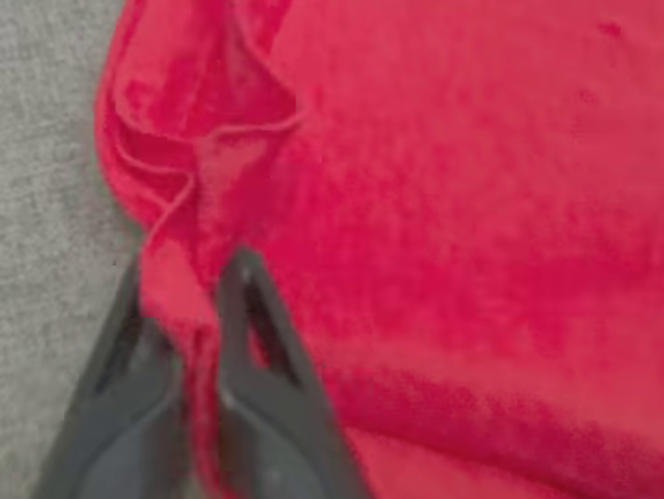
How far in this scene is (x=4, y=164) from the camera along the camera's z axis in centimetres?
10.0

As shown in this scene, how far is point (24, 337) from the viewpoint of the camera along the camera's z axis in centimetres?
8.9

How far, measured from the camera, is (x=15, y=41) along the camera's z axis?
0.362 ft

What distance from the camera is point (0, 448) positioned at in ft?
0.271

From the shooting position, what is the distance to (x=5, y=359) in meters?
0.087

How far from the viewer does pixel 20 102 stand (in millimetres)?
105
